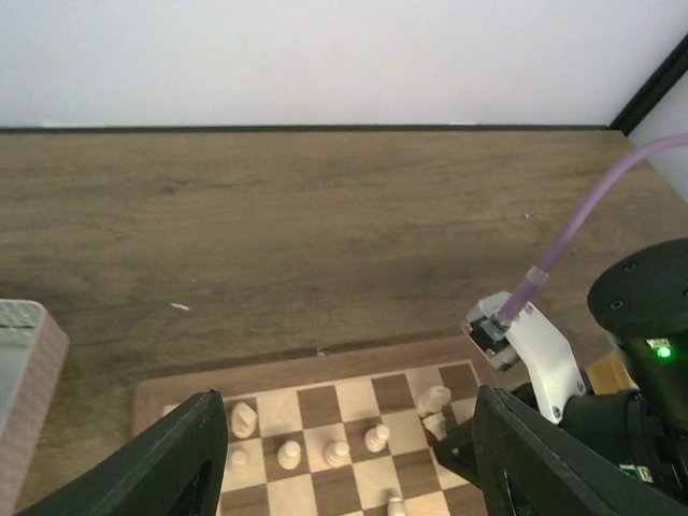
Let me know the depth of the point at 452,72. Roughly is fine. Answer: 585 mm
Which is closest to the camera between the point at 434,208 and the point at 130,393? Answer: the point at 130,393
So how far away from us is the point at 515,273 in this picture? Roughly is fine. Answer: 480 mm
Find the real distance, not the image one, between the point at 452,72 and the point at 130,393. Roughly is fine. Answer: 549 mm
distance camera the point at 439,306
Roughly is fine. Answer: 431 mm
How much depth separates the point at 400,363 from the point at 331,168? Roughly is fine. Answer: 163 mm
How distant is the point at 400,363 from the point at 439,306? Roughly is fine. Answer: 98 mm
